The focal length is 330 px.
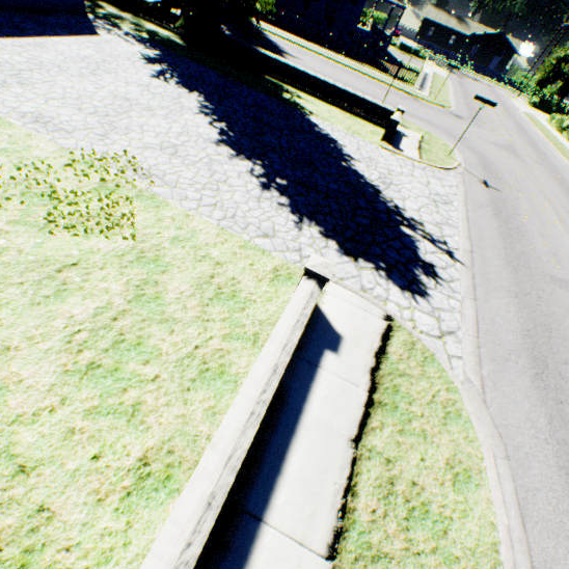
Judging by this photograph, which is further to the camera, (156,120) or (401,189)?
(401,189)

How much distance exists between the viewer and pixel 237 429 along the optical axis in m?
3.23

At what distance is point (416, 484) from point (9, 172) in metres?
8.49

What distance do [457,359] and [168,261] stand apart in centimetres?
560

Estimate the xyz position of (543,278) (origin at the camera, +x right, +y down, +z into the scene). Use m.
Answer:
(7.53, -0.13, 10.09)

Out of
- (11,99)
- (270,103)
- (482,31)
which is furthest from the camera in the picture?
(482,31)

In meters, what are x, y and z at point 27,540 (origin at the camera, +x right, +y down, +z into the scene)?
(-2.30, 2.29, 2.77)

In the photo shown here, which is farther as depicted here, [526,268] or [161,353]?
[526,268]

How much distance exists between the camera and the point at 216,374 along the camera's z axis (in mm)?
4527

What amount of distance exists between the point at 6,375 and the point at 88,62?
11.8m

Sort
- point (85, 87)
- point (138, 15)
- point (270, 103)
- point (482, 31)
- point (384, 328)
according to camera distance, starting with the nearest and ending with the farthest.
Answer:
1. point (384, 328)
2. point (85, 87)
3. point (270, 103)
4. point (138, 15)
5. point (482, 31)

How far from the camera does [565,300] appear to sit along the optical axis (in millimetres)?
9514

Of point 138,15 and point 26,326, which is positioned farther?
point 138,15

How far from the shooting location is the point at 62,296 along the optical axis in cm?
461

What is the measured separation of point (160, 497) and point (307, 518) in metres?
1.60

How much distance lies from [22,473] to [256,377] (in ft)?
8.18

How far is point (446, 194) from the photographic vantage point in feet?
41.5

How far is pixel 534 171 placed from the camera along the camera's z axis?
66.2 ft

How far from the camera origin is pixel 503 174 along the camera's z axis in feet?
57.1

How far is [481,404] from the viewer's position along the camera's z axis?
18.7 ft

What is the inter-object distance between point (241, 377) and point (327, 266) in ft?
7.20

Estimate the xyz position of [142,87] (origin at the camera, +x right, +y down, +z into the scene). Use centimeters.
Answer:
(-472, -647, 1106)

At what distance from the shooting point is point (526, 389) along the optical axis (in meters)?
6.33
